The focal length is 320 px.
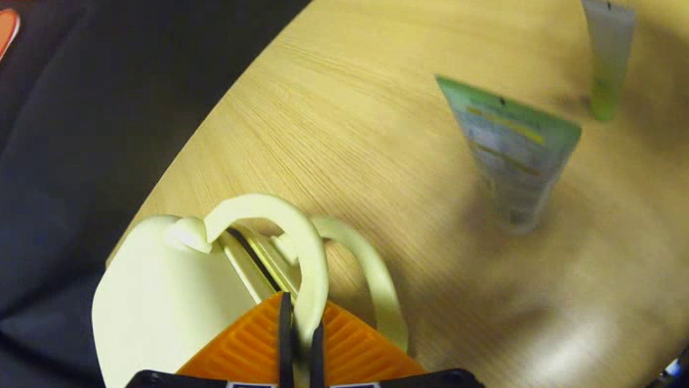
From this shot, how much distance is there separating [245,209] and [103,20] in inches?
16.48

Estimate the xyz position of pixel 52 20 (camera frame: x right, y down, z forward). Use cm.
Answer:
(-39.5, -26.6, 21.6)

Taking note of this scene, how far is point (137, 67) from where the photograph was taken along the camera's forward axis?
1.203 ft

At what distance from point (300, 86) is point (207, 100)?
9.12 inches

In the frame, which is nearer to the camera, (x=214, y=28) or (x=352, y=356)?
(x=352, y=356)

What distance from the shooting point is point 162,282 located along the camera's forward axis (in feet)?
0.44

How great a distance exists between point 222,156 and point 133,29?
0.26m

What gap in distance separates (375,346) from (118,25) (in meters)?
0.50

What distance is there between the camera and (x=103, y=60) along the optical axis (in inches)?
12.73

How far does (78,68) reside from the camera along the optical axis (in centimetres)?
30.7

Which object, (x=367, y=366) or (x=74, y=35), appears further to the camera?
(x=74, y=35)

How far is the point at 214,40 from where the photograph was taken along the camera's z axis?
396 millimetres

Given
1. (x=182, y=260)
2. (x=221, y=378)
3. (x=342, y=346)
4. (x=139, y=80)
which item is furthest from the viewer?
(x=139, y=80)

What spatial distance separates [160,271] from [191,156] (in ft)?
1.24

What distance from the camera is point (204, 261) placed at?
0.491 feet

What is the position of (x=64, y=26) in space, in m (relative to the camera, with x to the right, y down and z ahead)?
(-0.383, -0.260, 0.240)

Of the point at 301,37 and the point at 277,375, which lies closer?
the point at 277,375

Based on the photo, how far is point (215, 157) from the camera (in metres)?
0.41

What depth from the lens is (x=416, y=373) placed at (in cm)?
8.2

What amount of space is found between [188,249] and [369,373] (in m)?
0.12

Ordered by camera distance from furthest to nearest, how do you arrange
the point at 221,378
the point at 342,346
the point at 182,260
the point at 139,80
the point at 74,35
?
the point at 139,80, the point at 74,35, the point at 182,260, the point at 342,346, the point at 221,378

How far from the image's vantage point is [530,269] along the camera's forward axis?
167mm

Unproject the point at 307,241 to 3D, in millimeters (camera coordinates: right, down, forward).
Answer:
(-15, 23, 127)
